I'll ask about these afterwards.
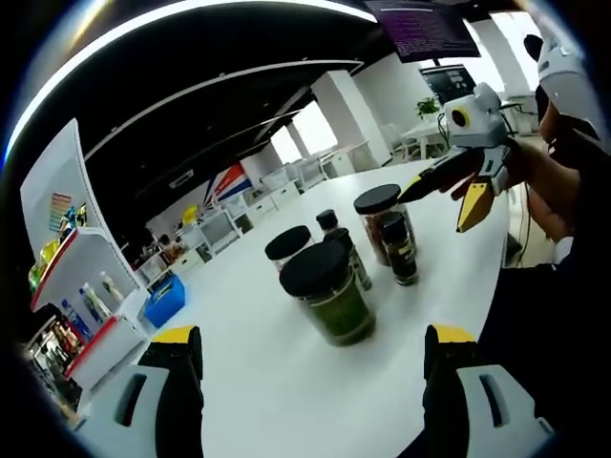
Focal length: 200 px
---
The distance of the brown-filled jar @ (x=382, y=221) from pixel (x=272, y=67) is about 3.6 meters.
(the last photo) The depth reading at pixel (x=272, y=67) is 2.4 meters.
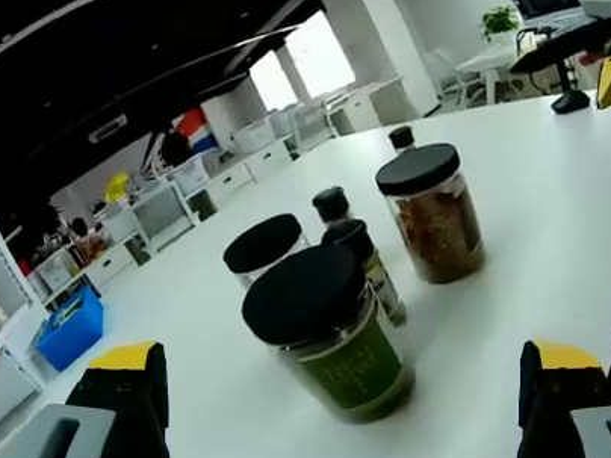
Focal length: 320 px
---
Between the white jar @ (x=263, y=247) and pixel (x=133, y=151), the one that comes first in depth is the white jar @ (x=263, y=247).
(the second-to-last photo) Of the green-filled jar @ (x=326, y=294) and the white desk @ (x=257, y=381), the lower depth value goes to the green-filled jar.
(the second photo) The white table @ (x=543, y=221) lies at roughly 0.3 meters from the camera.
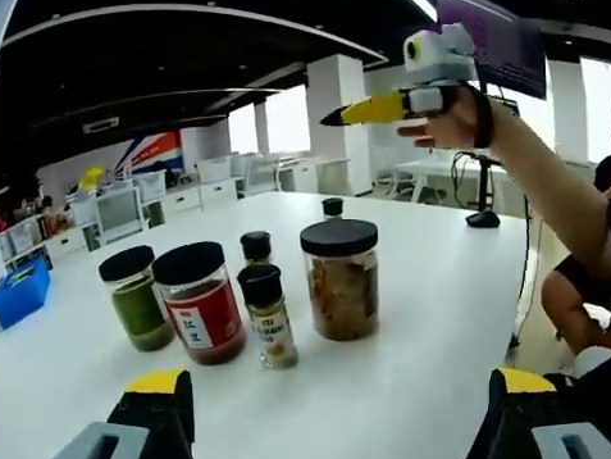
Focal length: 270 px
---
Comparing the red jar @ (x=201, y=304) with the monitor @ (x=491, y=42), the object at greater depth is the monitor.
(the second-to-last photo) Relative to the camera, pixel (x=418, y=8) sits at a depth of 4.1 meters.
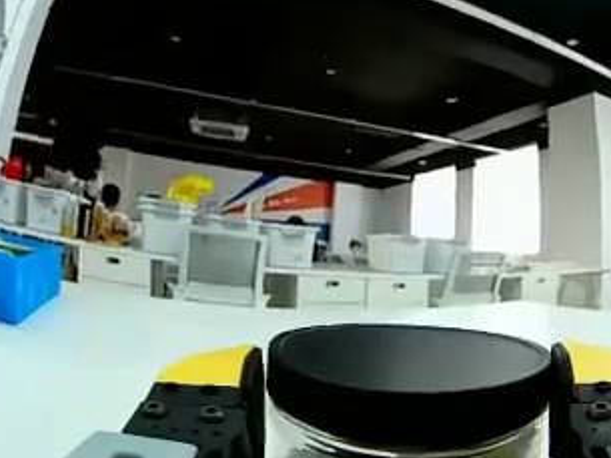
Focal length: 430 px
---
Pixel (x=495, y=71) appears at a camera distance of 3.7 meters.
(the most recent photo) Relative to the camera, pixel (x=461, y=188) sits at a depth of 5.9 meters.
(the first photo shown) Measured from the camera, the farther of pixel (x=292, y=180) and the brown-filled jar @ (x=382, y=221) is pixel (x=292, y=180).
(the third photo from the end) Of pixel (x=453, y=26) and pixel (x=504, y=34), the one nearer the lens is pixel (x=504, y=34).
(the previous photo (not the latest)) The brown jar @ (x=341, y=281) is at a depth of 0.3 meters.
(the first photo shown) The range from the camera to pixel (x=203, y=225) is 2.2 meters.
